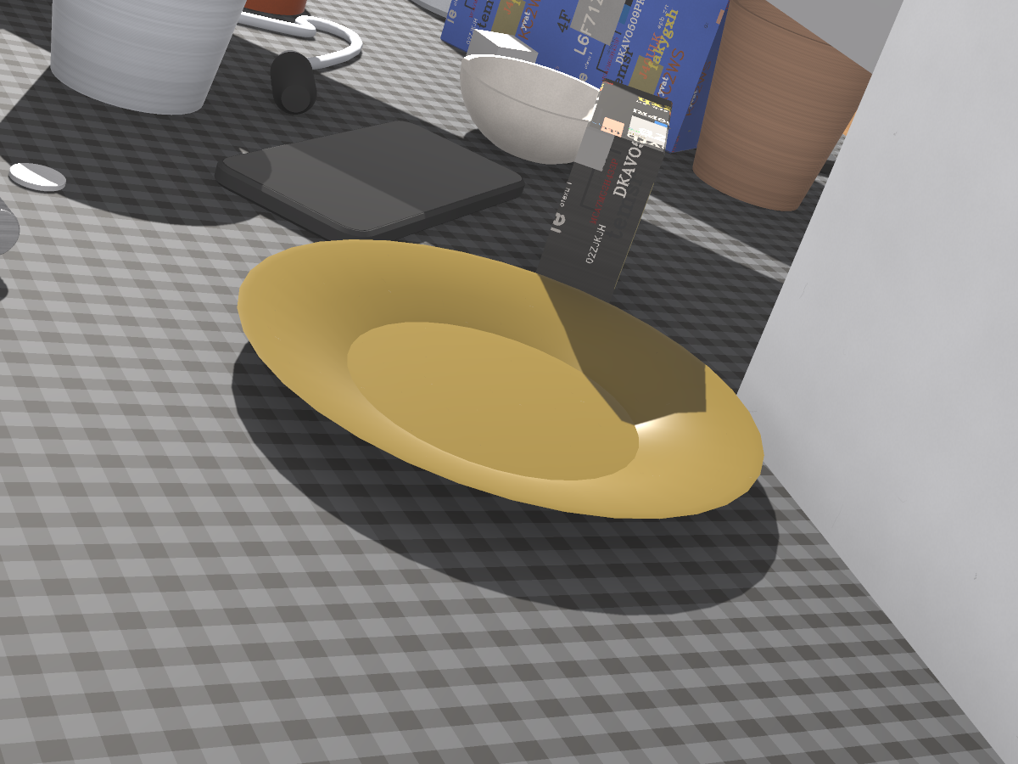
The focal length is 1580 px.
How distant is the phone located at (369, 182) from the bowl located at (523, 120), in cm? Round it. Write numbers in words.
twelve centimetres
So how far away from us is the bowl located at (523, 120) in this picture, in cm? Round it. Write numbers in words.
seventy-one centimetres
Give me the depth of the plate located at (500, 379). I need it in cm. Round it. Write numbers in words.
fifty centimetres
depth from camera for the phone located at (369, 182)
I need it in cm. Round it. Write numbers in words.
sixty-two centimetres
i need the depth for the cup located at (774, 107)
I need it in cm. Round it. Write numbers in words.
seventy-six centimetres
